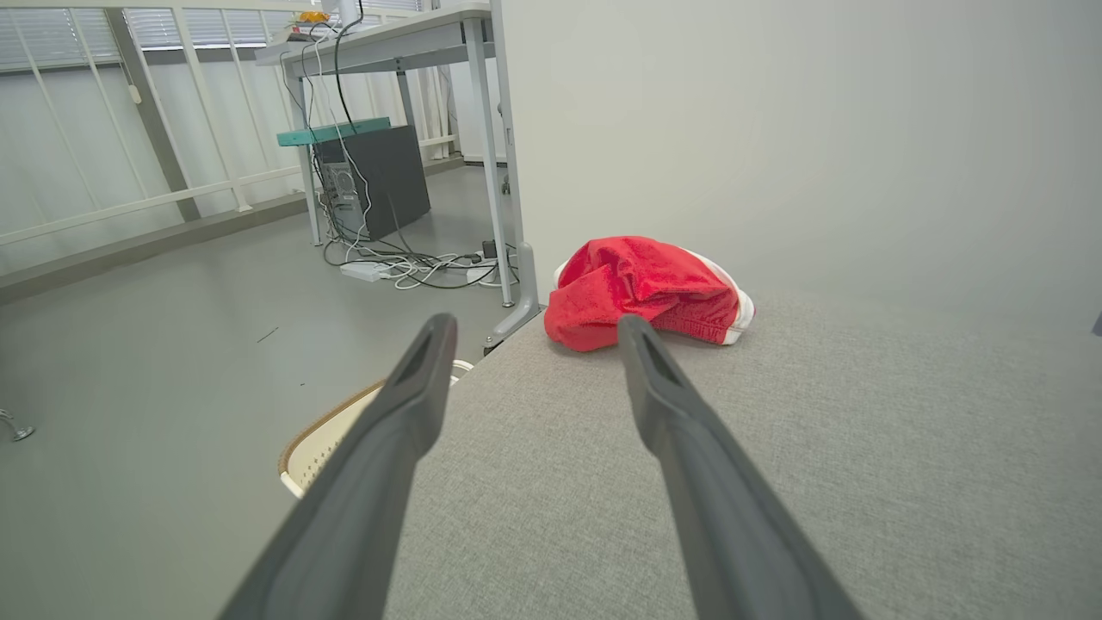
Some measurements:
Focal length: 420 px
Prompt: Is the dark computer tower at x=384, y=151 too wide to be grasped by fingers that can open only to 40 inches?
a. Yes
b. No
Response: b

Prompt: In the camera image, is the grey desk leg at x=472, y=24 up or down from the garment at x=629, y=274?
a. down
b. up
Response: b

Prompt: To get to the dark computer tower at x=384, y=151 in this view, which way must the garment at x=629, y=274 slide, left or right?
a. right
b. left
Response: b

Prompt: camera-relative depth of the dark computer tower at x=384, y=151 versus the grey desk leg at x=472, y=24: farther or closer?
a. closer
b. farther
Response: b

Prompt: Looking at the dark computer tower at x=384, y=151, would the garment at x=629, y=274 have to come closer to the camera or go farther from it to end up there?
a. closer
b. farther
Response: b

